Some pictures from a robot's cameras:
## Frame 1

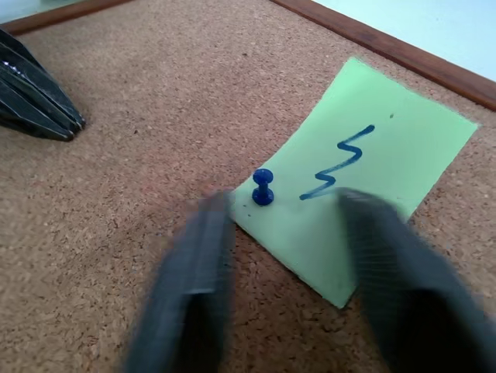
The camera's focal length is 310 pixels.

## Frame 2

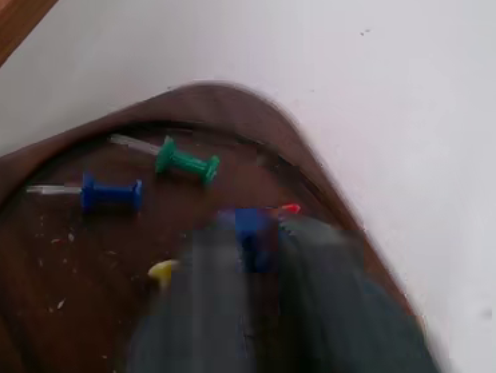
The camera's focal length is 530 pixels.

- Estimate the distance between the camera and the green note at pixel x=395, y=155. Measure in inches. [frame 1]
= 4.5
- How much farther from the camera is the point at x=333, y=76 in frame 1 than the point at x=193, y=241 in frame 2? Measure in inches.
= 2.9
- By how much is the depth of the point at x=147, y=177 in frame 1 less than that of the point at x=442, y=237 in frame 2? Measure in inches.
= 0.9
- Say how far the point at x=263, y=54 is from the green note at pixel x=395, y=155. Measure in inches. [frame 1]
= 3.8
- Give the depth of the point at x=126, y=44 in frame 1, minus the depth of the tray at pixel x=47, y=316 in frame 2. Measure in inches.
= 3.2
